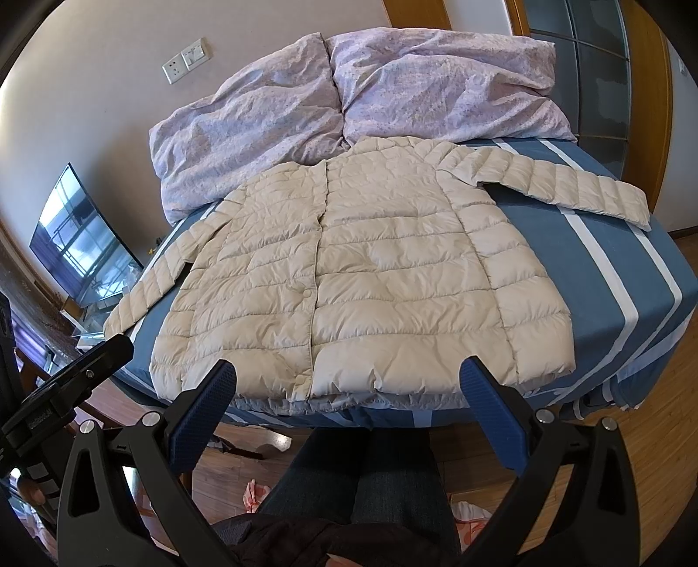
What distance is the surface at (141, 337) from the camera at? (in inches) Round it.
approximately 16 inches

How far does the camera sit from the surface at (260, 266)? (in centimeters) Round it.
approximately 35 centimeters

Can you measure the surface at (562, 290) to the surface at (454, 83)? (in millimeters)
approximately 485 millimeters

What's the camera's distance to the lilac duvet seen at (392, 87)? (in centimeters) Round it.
approximately 48 centimeters

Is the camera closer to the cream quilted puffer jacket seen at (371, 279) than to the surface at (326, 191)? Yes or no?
yes

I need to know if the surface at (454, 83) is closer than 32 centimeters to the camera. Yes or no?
no

